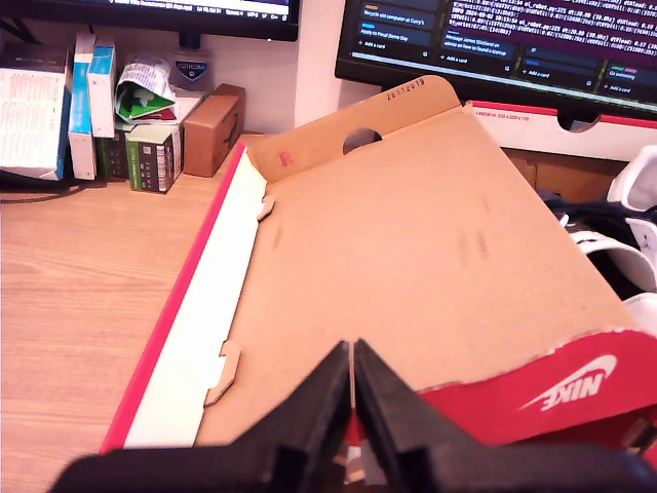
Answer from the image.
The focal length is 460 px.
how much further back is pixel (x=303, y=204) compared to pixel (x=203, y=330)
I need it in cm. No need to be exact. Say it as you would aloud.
twelve centimetres
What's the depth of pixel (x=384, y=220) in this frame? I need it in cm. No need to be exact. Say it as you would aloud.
thirty-one centimetres
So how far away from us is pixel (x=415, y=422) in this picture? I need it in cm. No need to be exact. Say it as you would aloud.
nine centimetres
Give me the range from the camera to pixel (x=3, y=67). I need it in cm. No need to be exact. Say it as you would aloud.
forty-seven centimetres
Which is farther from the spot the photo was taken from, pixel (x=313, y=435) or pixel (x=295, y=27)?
pixel (x=295, y=27)
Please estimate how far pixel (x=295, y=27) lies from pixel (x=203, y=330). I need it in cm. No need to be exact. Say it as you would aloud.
thirty-five centimetres
